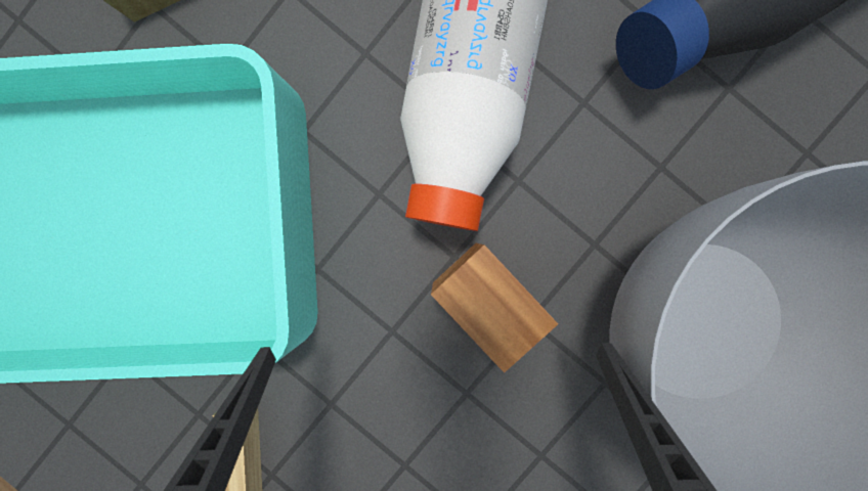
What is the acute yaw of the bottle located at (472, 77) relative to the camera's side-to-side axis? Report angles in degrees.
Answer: 79 degrees.
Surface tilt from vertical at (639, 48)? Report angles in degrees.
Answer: 0 degrees.
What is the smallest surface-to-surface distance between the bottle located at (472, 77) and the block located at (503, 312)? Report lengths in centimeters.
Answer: 0.6cm.
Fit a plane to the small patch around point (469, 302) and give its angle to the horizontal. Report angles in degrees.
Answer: 0 degrees.
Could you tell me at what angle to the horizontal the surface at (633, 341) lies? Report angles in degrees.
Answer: 85 degrees.
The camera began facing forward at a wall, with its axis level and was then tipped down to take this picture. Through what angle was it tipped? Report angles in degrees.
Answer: 88 degrees.
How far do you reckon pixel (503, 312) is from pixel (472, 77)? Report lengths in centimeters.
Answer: 8.5cm.
